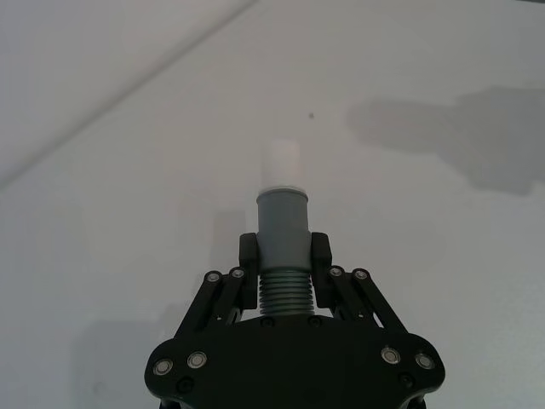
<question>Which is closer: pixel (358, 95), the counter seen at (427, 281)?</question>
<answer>the counter seen at (427, 281)</answer>
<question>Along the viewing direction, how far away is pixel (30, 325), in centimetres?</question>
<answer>23.5cm</answer>
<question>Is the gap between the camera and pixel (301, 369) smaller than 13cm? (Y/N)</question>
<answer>Y</answer>
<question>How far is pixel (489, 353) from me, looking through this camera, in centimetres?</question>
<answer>19.2cm</answer>
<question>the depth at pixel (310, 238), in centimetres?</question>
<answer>16.0cm</answer>
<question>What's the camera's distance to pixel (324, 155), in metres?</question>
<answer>0.278m</answer>
